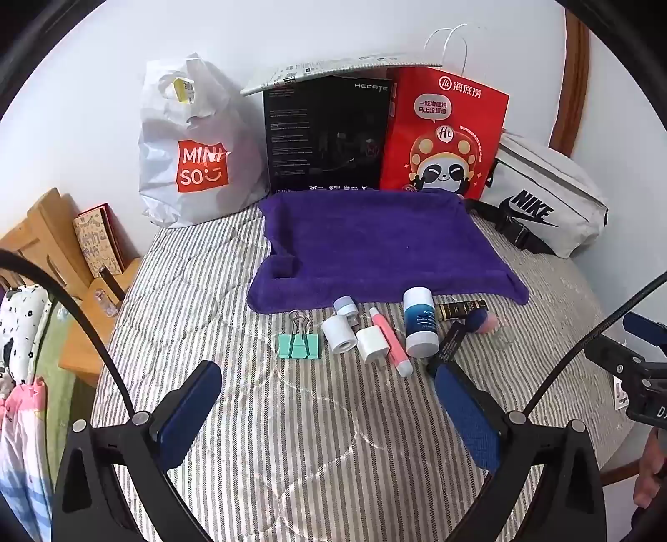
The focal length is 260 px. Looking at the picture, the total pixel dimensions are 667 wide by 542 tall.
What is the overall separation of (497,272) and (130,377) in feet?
1.635

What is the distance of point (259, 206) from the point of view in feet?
1.312

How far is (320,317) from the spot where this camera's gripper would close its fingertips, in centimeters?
16.5

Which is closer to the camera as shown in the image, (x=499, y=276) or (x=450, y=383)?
(x=450, y=383)

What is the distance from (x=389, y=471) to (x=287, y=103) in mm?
500

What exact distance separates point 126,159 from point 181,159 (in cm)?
29.4

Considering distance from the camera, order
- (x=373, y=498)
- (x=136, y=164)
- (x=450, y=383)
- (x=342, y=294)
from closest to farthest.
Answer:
(x=450, y=383) < (x=373, y=498) < (x=342, y=294) < (x=136, y=164)

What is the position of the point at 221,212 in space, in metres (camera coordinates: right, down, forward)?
(-0.192, -0.136, 0.411)

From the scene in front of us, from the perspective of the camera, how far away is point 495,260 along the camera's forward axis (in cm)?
32.6

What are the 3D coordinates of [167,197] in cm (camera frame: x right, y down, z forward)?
(-27.3, -15.6, 35.0)

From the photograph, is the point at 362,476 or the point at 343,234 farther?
the point at 343,234

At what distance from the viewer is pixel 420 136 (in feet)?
1.216

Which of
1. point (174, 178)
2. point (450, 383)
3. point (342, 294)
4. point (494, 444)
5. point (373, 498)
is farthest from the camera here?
point (174, 178)

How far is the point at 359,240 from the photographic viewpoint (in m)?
0.380

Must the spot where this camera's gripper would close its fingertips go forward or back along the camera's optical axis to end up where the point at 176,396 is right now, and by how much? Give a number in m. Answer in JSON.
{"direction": "back", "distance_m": 0.058}

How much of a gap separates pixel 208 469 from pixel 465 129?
61.7 centimetres

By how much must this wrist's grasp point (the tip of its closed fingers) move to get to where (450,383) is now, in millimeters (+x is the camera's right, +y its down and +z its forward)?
(50, 4, -39)

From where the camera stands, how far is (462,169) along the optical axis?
0.413m

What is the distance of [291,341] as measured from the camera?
0.264 metres

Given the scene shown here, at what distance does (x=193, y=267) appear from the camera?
1.134 ft

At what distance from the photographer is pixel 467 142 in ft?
1.213

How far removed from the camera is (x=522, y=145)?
34.3 centimetres

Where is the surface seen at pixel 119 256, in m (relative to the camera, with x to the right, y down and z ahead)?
(-0.615, -0.097, 0.556)

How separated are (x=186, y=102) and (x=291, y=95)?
17.1 centimetres

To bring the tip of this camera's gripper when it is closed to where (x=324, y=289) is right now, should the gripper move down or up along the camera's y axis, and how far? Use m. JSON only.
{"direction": "up", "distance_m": 0.035}

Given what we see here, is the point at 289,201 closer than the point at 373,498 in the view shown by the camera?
No

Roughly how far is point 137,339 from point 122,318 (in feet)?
0.189
